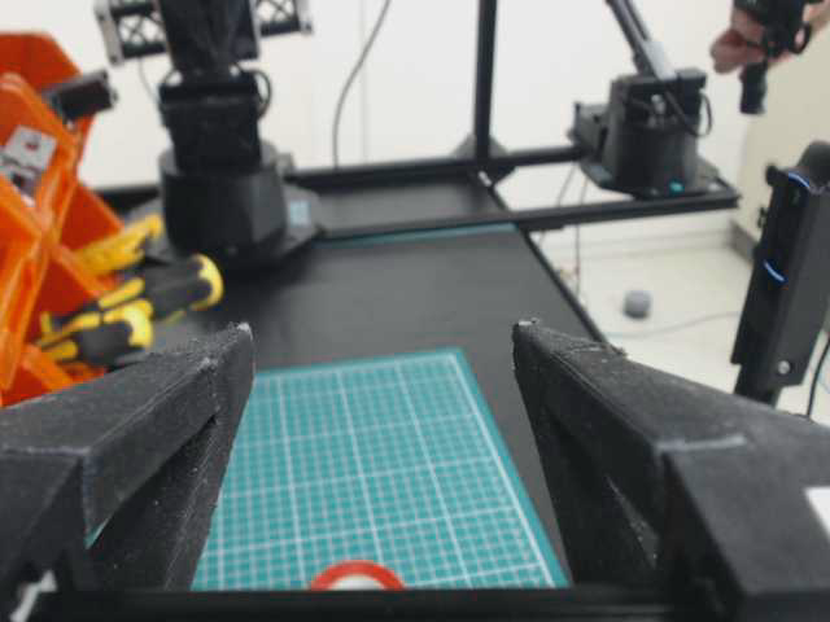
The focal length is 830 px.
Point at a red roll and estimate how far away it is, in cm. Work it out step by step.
Location: (352, 573)
Edges: (317, 575), (397, 575)
Apparent size = 397 - 317 = 80 px
Real size ≈ 4.7 cm
Distance = focal length * real size / apparent size = 830 * 4.7 / 80 = 48.8 cm
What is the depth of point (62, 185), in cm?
42.6
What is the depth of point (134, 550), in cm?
12.5
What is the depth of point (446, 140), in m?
1.981
